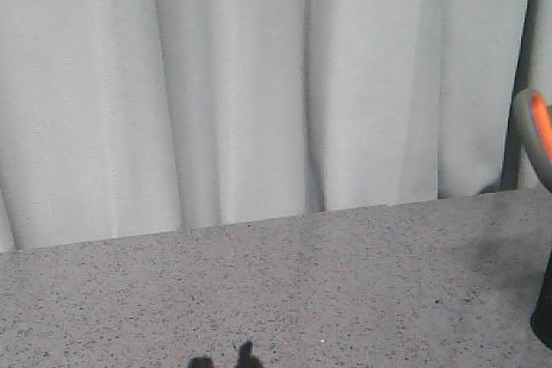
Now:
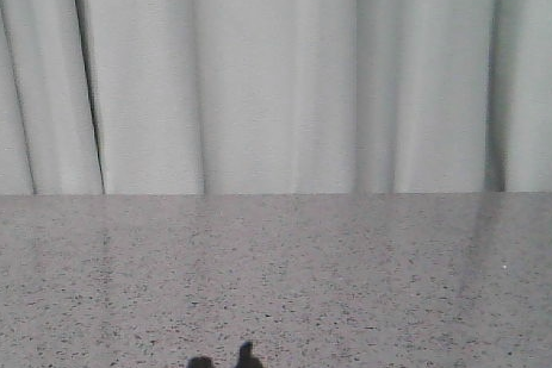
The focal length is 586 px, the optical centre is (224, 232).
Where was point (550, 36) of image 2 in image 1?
[357, 60]
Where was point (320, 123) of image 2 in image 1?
[133, 166]
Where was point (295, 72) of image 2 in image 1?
[98, 114]
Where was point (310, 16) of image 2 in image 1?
[105, 57]
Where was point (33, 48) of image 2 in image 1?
out of view
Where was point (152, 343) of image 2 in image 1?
out of view
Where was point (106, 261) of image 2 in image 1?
out of view
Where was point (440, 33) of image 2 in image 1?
[250, 65]
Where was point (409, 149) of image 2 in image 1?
[231, 181]
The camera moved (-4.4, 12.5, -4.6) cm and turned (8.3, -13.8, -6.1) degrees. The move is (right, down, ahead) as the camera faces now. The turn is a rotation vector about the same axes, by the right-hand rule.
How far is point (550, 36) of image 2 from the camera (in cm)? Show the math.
Match in image 1: (357, 60)
Lens distortion: small
Without the rotation = (357, 60) rotated by (-8.3, 13.8, 6.1) degrees = (525, 161)
Shift in y = 161 - 36 = 125 px
Pixels from centre = 161 - 232 = -71 px
Depth = (focal length × move down - pixels from centre × move ahead) / shift = (586 × 12.5 - (-71) × (-4.6)) / 125 = (7325 - 326.6) / 125 = 6998.4 / 125 = 56.0 cm
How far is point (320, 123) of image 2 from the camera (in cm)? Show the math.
Match in image 1: (133, 166)
Lens distortion: small
Without the rotation = (133, 166) rotated by (-8.3, 13.8, 6.1) degrees = (278, 250)
Shift in y = 250 - 123 = 127 px
Pixels from centre = 250 - 232 = 18 px
Depth = (focal length × move down - pixels from centre × move ahead) / shift = (586 × 12.5 - 18 × (-4.6)) / 127 = (7325 - (-82.8)) / 127 = 7407.8 / 127 = 58.3 cm
